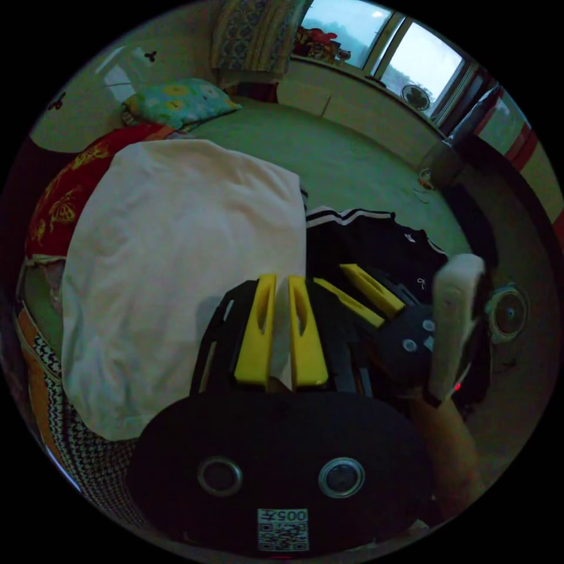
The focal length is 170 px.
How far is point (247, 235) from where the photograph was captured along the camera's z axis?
0.21 m

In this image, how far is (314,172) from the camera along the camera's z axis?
0.49 metres

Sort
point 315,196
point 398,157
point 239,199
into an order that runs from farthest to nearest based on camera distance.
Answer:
point 398,157, point 315,196, point 239,199

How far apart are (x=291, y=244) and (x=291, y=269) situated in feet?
0.13

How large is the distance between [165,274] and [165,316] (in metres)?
0.05

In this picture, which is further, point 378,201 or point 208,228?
point 378,201

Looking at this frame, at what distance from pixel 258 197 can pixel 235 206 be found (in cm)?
4.0

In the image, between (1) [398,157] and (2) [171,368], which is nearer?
(2) [171,368]

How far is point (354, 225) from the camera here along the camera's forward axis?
15.25 inches

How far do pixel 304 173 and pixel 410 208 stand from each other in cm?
56.7

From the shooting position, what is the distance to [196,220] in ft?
0.59

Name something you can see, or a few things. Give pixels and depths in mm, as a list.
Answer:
- folded white garment (176,264): 160 mm

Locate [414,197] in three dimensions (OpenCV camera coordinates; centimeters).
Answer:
(74.4, -51.9, 69.5)

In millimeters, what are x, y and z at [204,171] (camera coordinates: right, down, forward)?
(-119, -169, 189)

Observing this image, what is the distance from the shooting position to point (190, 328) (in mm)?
159

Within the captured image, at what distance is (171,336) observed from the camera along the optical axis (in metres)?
0.15

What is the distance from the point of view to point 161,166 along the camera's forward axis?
0.16m

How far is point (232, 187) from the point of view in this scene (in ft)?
0.68
